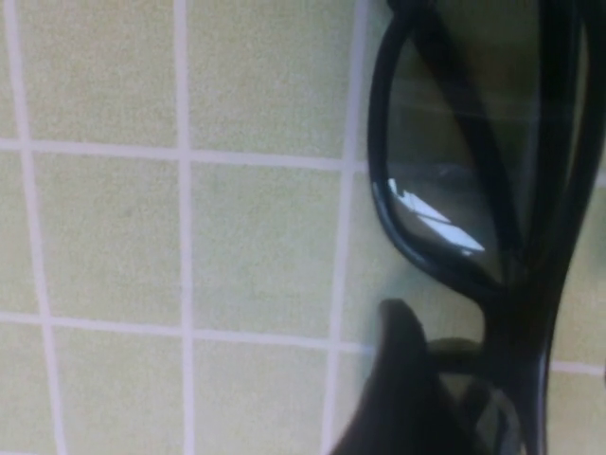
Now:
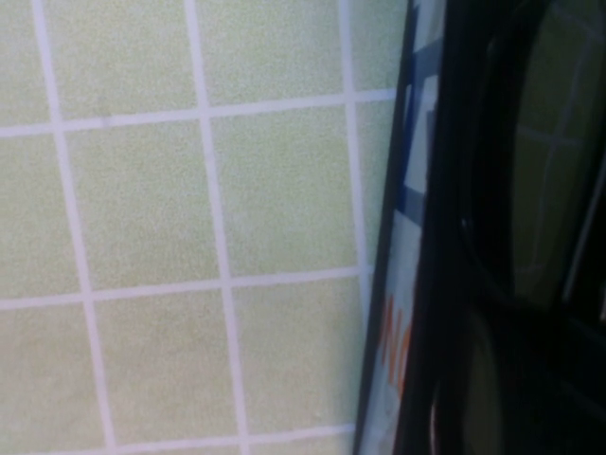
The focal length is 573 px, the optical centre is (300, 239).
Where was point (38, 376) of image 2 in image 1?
out of view
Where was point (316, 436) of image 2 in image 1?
out of view
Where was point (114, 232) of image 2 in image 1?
out of view
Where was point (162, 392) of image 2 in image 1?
out of view
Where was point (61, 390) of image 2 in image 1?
out of view
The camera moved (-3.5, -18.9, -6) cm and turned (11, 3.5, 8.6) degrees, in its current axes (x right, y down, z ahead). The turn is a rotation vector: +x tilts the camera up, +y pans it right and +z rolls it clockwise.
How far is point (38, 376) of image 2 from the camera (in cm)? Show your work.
Same point in image 1: out of view, so can't triangulate
Depth by eye ≈ 16.6 cm
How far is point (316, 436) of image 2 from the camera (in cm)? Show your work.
Same point in image 1: out of view, so can't triangulate
Depth by eye ≈ 16.8 cm
